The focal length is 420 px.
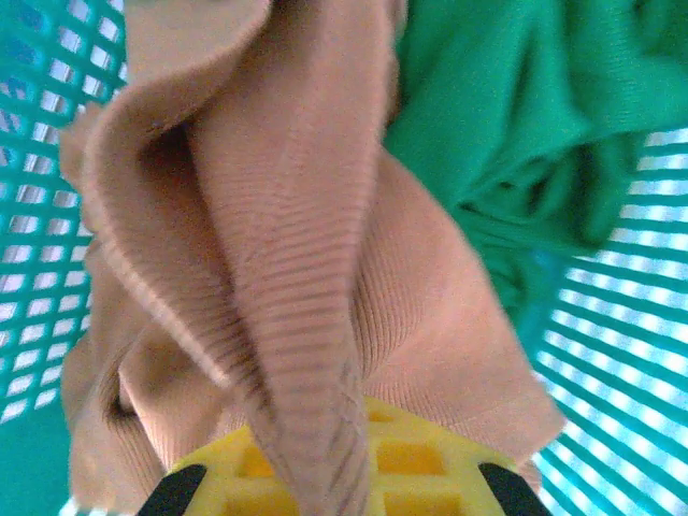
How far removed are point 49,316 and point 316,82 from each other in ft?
0.48

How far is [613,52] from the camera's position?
0.13 meters

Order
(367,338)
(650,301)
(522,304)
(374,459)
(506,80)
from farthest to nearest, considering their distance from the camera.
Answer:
(522,304)
(650,301)
(506,80)
(367,338)
(374,459)

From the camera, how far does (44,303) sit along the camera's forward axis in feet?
0.53

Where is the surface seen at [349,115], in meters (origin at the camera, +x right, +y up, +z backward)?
(0.003, 0.031, -0.090)

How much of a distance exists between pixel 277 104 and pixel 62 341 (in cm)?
14.9

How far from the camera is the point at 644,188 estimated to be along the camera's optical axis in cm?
17.3

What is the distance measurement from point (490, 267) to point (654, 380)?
0.08 m

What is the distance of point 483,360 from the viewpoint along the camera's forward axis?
124 mm

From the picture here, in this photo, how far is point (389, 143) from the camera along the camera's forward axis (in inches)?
5.31

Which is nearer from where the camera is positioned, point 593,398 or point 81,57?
point 81,57

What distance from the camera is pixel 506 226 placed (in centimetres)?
18.5

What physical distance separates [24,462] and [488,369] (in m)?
0.17

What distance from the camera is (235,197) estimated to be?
0.282 ft

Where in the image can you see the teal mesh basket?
[624,356]

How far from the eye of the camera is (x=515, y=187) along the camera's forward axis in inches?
6.88

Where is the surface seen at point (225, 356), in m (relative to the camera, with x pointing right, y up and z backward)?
(-0.018, -0.016, -0.069)

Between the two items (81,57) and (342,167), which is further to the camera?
(81,57)
